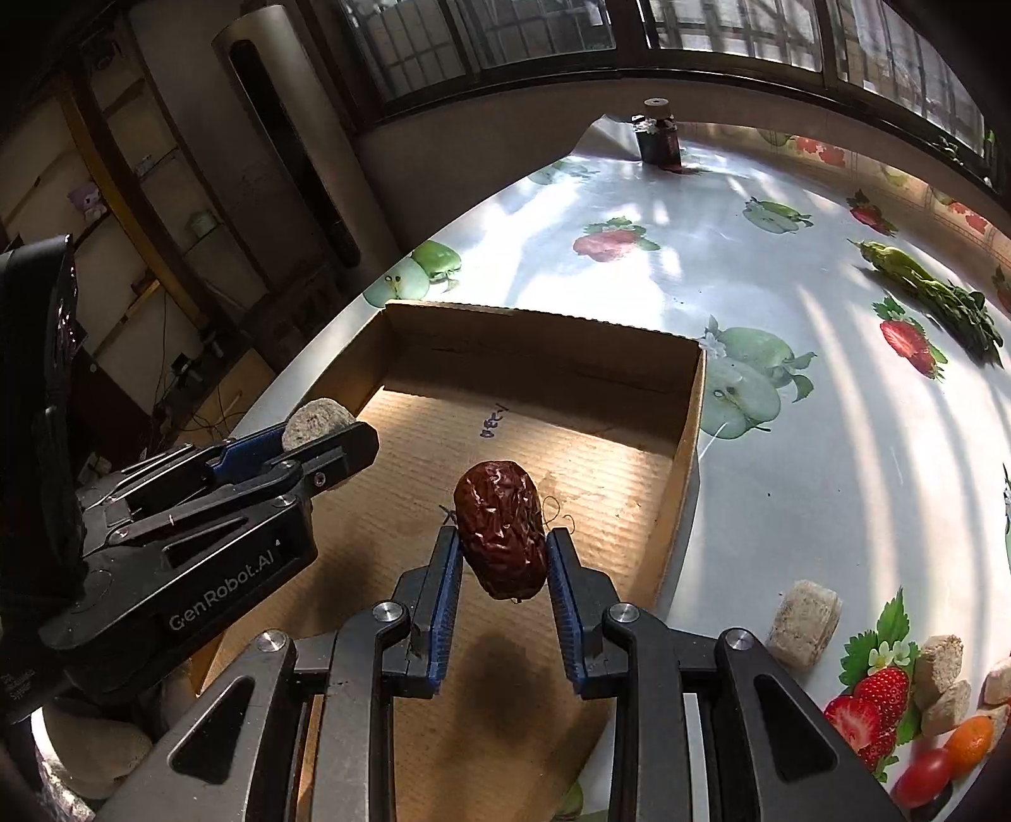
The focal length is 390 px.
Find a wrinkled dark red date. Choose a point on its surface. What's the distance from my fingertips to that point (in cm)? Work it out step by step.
Where the fingertips would meet: pixel (502, 543), depth ≈ 12.9 cm
Wrinkled dark red date: pixel (501, 545), depth ≈ 10.8 cm
Forward = object depth - fingertip depth = 10.8 - 12.9 = -2.1 cm
Right of the fingertips ≈ -0.1 cm
Down from the fingertips ≈ -0.5 cm
Distance = √(forward² + right² + down²) = √((-2.1)² + (-0.1)² + (-0.5)²) = 2.2 cm
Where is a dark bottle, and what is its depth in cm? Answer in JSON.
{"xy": [659, 133], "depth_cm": 35.1}
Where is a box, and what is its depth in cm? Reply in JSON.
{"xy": [544, 326], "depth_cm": 19.9}
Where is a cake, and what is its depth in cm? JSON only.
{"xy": [316, 421], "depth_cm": 15.0}
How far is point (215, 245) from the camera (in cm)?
123.8
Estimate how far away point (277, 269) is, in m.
1.504
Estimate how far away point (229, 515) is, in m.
0.084
